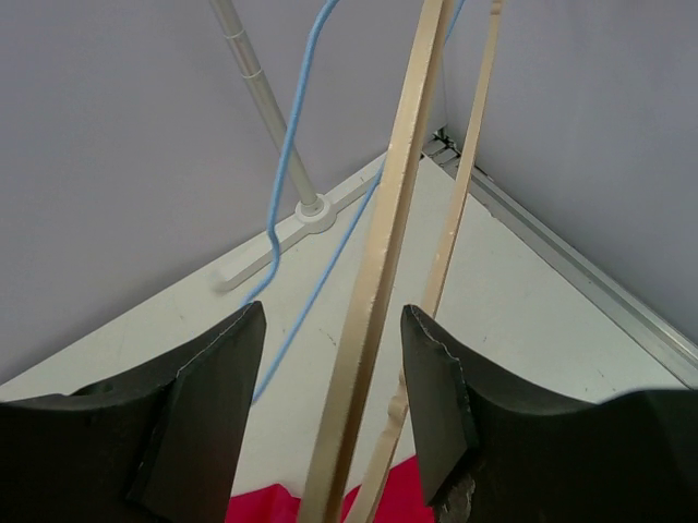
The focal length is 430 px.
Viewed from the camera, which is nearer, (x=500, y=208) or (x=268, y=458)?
(x=268, y=458)

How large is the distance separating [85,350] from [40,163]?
0.30m

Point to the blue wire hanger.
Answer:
(287, 145)

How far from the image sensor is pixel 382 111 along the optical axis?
0.64 metres

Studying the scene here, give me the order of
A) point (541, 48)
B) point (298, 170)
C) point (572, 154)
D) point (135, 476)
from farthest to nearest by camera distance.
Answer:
point (298, 170)
point (572, 154)
point (541, 48)
point (135, 476)

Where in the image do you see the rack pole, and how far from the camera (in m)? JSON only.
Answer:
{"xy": [253, 93], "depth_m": 0.467}

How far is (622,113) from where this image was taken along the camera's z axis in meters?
0.41

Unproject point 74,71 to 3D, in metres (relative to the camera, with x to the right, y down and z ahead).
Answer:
(-0.280, -0.200, 0.430)

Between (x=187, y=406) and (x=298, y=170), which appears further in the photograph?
(x=298, y=170)

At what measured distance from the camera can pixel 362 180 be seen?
665mm

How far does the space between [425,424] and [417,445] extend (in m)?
0.01

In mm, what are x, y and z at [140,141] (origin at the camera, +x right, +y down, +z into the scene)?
(-251, -152, 507)

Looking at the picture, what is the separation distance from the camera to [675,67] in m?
0.34

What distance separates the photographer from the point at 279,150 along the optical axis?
540 mm

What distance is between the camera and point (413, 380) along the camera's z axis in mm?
120

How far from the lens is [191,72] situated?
1.587 ft

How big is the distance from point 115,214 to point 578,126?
0.57 m

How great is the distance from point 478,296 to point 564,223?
0.16 metres

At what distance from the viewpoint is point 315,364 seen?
53.3cm
